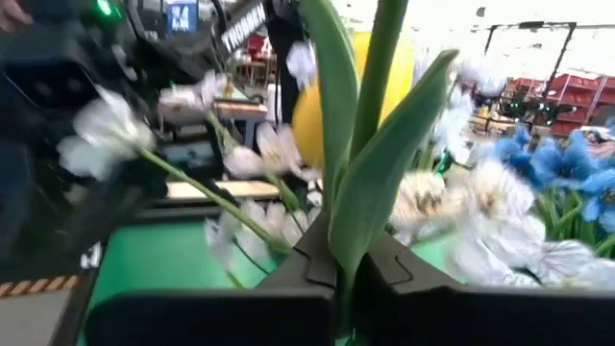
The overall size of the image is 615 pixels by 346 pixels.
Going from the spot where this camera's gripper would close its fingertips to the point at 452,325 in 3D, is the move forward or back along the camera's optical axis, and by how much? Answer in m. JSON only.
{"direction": "back", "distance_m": 0.071}

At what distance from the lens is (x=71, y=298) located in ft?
1.32

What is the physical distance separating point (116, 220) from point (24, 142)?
2.76 inches

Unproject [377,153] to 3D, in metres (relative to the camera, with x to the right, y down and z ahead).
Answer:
(0.016, -0.004, 0.069)

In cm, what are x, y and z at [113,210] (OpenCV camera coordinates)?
(-12.0, 2.4, 19.5)

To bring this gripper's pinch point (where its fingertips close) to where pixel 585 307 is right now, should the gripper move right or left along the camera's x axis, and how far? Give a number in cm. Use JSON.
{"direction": "right", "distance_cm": 2.1}

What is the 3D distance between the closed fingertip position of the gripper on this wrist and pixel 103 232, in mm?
157

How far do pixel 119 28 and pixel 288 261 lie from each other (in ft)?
0.81

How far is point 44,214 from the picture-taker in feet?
0.62

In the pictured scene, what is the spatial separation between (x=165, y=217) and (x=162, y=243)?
0.09 m

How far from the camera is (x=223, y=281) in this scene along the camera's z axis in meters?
0.49

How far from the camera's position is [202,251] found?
55.3 cm

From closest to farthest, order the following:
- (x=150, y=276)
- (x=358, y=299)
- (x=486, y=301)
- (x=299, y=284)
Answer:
(x=486, y=301) < (x=299, y=284) < (x=358, y=299) < (x=150, y=276)

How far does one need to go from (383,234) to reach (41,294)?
0.51 meters

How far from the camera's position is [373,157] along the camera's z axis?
0.228ft

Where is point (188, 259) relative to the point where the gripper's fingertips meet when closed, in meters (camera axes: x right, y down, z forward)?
(-0.207, 0.129, 0.418)

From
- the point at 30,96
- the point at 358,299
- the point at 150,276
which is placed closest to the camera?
the point at 358,299

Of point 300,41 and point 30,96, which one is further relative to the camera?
point 300,41

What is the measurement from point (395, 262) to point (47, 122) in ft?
0.73

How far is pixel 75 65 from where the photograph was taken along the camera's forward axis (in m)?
0.18

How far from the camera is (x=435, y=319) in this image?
0.137 ft

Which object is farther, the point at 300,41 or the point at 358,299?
the point at 300,41

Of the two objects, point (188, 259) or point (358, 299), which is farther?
point (188, 259)

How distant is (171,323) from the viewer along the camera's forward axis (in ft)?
0.12

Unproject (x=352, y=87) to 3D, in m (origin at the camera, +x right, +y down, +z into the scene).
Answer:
(0.012, -0.022, 0.082)

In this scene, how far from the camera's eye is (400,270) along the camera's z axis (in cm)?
6.3

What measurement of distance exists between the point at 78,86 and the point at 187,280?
363mm
